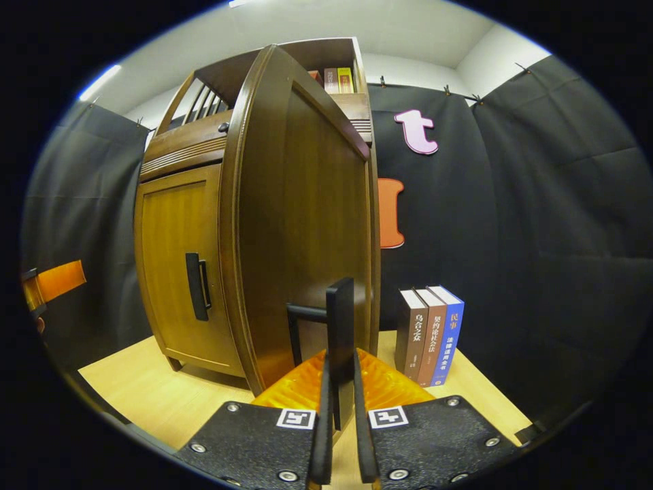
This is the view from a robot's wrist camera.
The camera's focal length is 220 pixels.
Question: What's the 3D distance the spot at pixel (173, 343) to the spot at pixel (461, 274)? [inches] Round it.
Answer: 45 inches

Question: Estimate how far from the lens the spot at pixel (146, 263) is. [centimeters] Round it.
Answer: 42 centimeters

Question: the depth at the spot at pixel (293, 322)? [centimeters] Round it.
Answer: 14 centimeters

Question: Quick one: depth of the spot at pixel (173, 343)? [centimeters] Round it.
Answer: 43 centimeters

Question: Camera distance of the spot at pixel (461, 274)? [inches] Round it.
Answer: 34 inches

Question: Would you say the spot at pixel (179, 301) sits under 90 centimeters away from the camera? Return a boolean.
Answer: true

